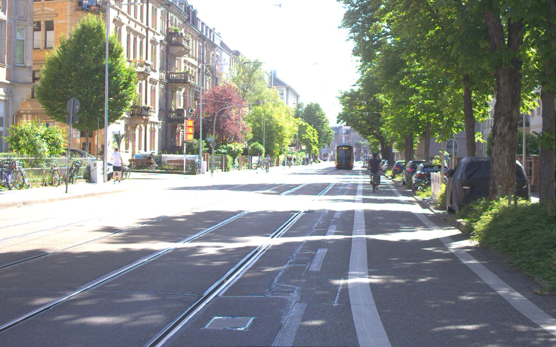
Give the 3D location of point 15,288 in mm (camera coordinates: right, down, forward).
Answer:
(-2794, 1266, 10646)

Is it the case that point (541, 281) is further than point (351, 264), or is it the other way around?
point (351, 264)

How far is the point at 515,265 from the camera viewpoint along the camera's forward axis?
14.2 meters

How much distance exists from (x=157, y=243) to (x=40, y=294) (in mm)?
5803

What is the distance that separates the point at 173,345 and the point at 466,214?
689 inches

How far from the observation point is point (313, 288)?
438 inches

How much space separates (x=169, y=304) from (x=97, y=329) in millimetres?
1533

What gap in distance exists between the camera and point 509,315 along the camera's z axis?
957cm

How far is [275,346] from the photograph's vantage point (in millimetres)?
7767

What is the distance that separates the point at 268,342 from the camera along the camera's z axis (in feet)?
26.0

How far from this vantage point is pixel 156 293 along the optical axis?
415 inches

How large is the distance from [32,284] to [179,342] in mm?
3791

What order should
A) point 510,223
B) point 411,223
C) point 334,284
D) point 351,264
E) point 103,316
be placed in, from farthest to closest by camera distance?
point 411,223 → point 510,223 → point 351,264 → point 334,284 → point 103,316

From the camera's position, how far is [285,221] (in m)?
21.4

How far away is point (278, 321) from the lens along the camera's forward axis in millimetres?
8989

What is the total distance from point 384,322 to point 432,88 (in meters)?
34.8

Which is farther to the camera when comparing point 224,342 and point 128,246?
point 128,246

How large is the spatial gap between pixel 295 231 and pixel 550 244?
633 centimetres

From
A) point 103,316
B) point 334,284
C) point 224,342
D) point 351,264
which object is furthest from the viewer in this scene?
point 351,264

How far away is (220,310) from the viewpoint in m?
9.41

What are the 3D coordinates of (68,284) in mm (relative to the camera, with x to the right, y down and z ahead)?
(-2322, 1267, 11088)

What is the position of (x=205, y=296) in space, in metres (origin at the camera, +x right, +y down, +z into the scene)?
(-0.74, 1.32, 10.37)

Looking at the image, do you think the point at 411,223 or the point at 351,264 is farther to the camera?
the point at 411,223
